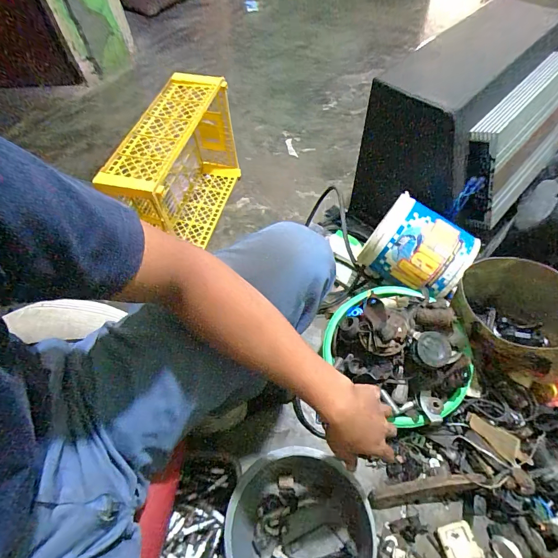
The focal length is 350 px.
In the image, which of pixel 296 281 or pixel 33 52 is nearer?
pixel 296 281

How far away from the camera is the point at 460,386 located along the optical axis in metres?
0.62

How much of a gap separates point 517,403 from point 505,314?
0.570 feet

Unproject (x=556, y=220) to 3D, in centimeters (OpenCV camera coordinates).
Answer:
(49.7, -10.5, 62.9)

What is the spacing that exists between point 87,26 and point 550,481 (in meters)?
1.81

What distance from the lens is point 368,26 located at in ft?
4.42

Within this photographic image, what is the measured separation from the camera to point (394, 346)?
0.63 m

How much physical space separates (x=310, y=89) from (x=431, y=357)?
1215 mm

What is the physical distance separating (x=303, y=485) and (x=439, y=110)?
0.77 meters

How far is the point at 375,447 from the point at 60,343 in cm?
43.4

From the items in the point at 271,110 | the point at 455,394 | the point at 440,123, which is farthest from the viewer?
the point at 271,110

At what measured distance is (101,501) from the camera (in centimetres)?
39.6

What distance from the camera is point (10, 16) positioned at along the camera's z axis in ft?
4.00

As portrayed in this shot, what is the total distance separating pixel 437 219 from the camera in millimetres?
728

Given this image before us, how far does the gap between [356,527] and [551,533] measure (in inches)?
12.53

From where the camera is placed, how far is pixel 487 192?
739 mm

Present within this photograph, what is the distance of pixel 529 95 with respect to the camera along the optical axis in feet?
2.38

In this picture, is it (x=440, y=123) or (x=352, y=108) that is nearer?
(x=440, y=123)

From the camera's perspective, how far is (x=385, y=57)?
4.727 feet

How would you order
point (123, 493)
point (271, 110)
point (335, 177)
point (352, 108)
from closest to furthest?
1. point (123, 493)
2. point (335, 177)
3. point (352, 108)
4. point (271, 110)

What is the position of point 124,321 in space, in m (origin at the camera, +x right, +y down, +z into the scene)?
(-0.203, 0.056, 0.461)

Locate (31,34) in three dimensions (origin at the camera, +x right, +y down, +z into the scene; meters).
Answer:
(-0.887, -0.876, 1.257)

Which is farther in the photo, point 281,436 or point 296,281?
point 281,436
